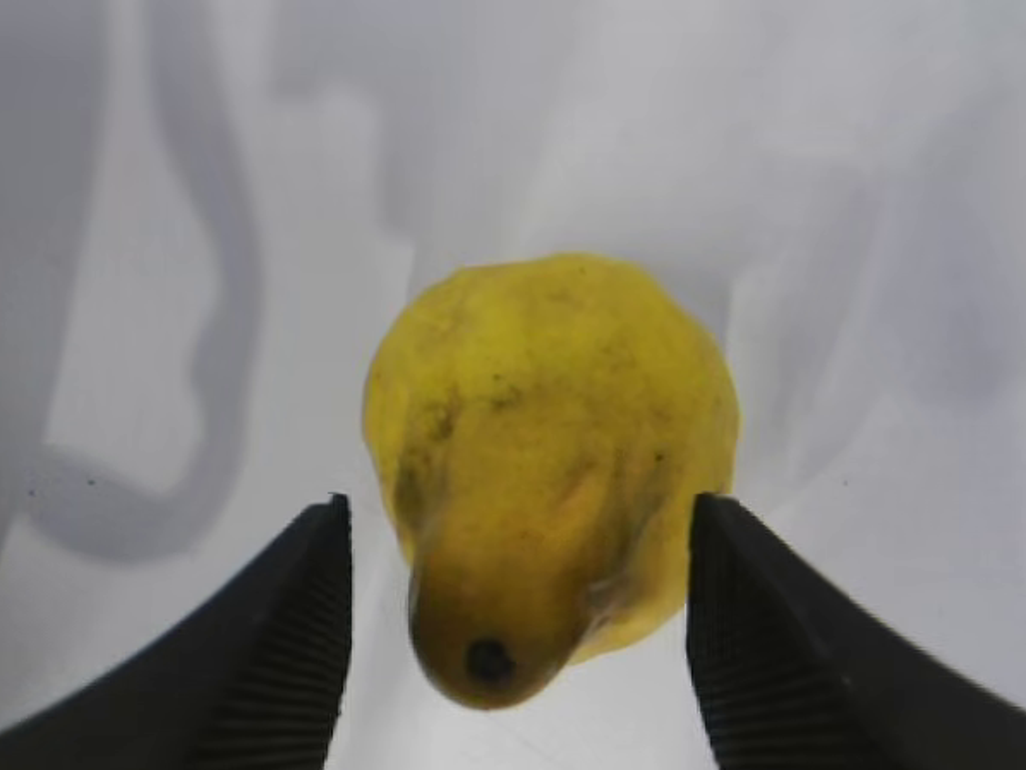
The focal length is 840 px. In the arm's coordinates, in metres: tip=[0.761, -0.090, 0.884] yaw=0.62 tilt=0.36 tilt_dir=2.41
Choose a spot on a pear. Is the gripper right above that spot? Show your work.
Pear: at (546, 463)
Spot straight below the gripper: (515, 557)
Gap right in the picture ≈ 0.005 m
Gap up in the picture ≈ 0.014 m
Picture right, in the arm's axes = (cos(yaw), sin(yaw)) = (cos(0.62), sin(0.62)) = (0.814, 0.581)
Picture up, in the arm's axes = (-sin(yaw), cos(yaw)) = (-0.581, 0.814)
Move = gap right · picture right + gap up · picture up = 0.005 · (0.814, 0.581) + 0.014 · (-0.581, 0.814) = (-0.004, 0.014) m
New position = tip + move = (0.761, -0.090) + (-0.004, 0.014) = (0.757, -0.076) m
Length of the move = √((-0.004)² + 0.014²) = 0.015 m
Lined up (within 0.02 m)? 0.015 < 0.02, so yes
